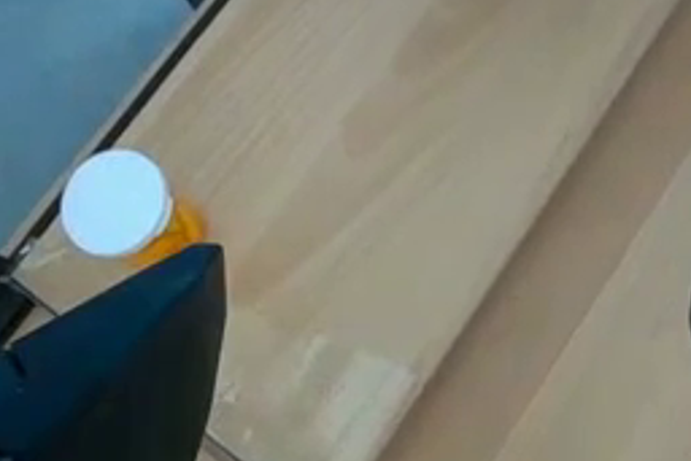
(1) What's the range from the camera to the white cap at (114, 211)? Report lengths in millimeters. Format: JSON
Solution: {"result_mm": 365}
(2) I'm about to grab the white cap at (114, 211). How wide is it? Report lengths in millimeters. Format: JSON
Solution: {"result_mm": 46}
